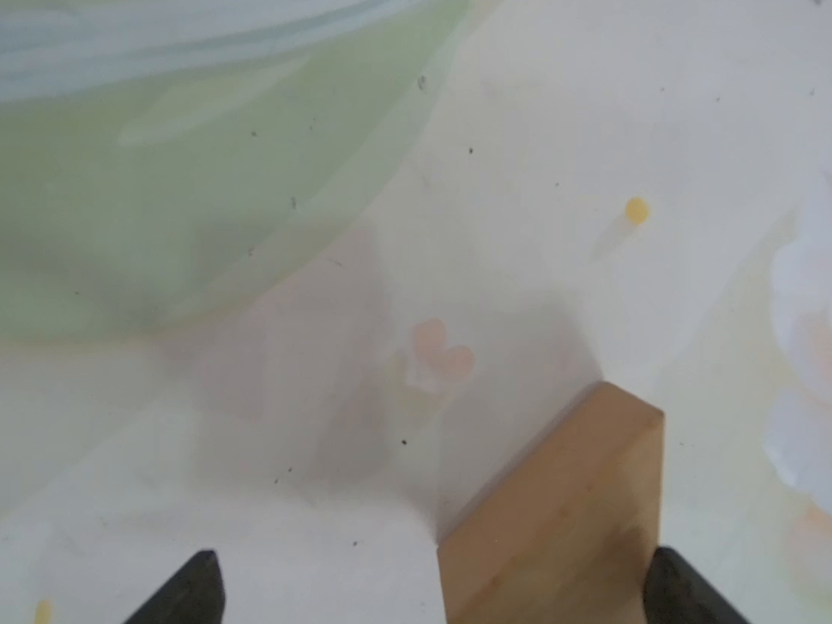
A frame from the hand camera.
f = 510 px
To reach the tan triangle at pixel column 554, row 530, the hand has to go right.
Looking through the wrist camera, the vertical separation between the gripper's forward line and the tan triangle at pixel column 554, row 530 is 0.3 cm up.
